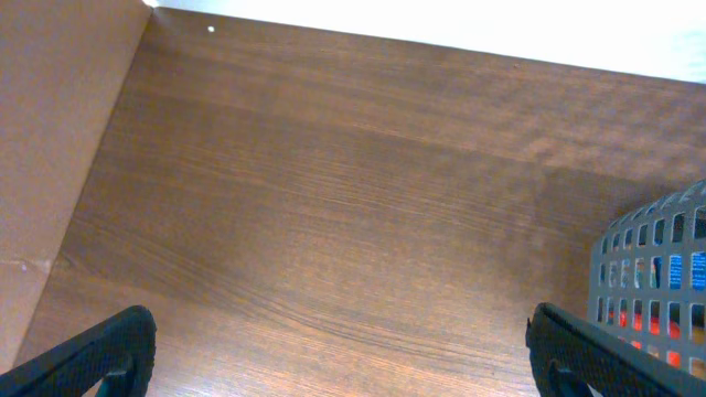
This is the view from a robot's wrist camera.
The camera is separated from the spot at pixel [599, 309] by 15.0 in.
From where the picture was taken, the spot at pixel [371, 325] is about 17.2 in away.
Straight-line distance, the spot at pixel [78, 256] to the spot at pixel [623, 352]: 24.3 in.
